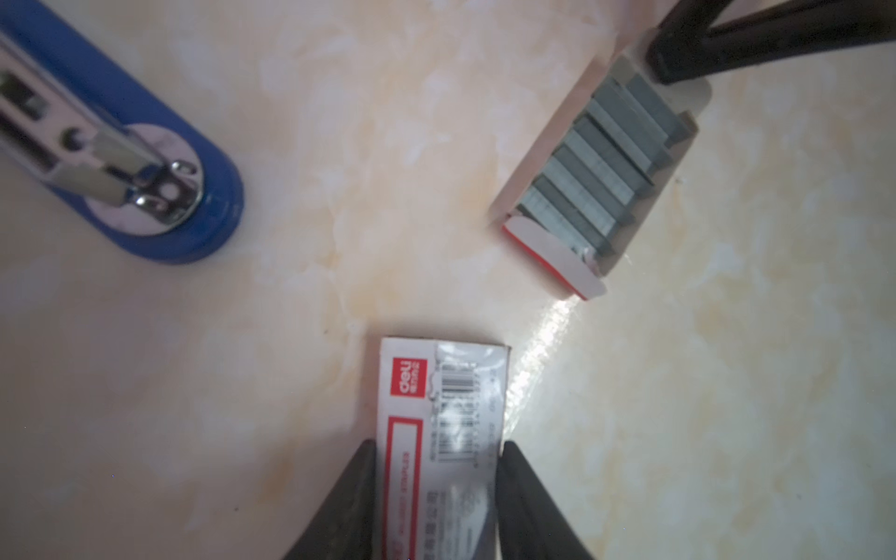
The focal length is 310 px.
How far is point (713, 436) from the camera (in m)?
0.117
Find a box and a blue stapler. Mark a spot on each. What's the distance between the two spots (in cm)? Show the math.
Box: at (443, 381), depth ≈ 8.9 cm
Blue stapler: at (94, 136), depth ≈ 6.3 cm
Offset across the image ≈ 8.9 cm
Depth offset = 8.9 - 6.3 = 2.6 cm
Distance = √(offset across the image² + depth offset²) = √(8.9² + 2.6²) = 9.3 cm
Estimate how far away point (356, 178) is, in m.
0.102
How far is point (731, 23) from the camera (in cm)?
10.2
